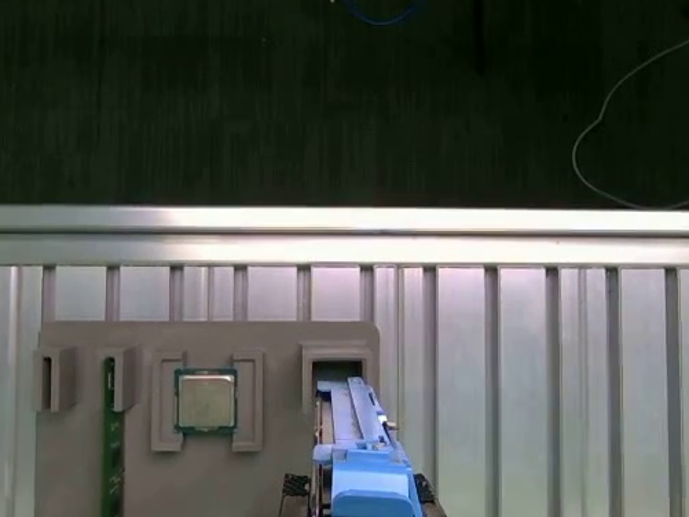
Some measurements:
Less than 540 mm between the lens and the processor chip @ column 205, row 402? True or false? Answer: True.
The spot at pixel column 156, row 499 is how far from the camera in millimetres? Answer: 319 mm.
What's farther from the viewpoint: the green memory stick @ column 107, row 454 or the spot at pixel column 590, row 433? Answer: The spot at pixel column 590, row 433.
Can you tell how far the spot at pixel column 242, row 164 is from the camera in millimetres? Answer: 1149 mm.
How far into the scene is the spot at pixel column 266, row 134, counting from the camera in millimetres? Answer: 1156 mm.
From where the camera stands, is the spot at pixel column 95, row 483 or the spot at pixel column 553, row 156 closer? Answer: The spot at pixel column 95, row 483.
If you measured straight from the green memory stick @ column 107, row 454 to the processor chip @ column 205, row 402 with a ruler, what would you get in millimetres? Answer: 61 mm.
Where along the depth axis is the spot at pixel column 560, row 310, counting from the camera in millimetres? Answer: 350 mm.
